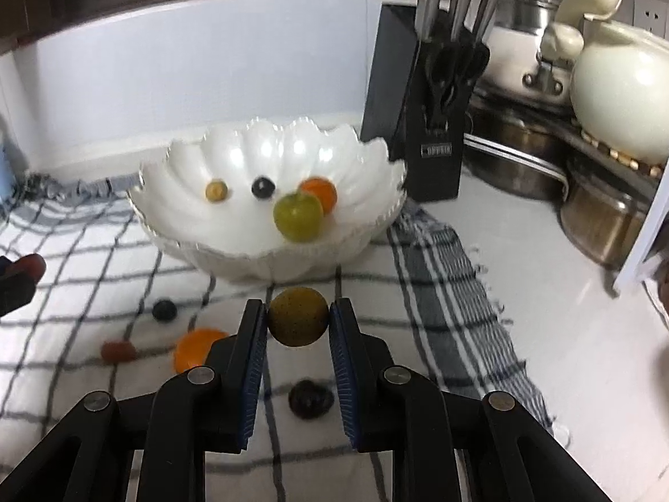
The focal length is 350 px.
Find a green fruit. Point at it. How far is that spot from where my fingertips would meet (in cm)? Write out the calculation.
Where the fingertips would meet: at (300, 310), depth ≈ 12.9 cm
Green fruit: at (297, 213), depth ≈ 32.5 cm
Forward = object depth - fingertip depth = 32.5 - 12.9 = 19.6 cm
Right of the fingertips ≈ -0.2 cm
Down from the fingertips ≈ -3.6 cm
Distance = √(forward² + right² + down²) = √(19.6² + (-0.2)² + (-3.6)²) = 19.9 cm
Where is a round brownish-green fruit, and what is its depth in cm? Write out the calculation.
Pixel: (297, 314)
Edges: (294, 286), (301, 346)
Span in pixels = √((301 - 294)² + (346 - 286)²) = 60 px
True span ≈ 2.1 cm
Distance from the camera = focal length × true span / span in pixels = 350 × 2.1 / 60 = 12.2 cm
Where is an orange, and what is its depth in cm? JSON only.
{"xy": [193, 347], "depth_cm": 21.3}
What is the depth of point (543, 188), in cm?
40.0
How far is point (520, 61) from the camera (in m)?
0.351
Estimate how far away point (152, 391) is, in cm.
21.7
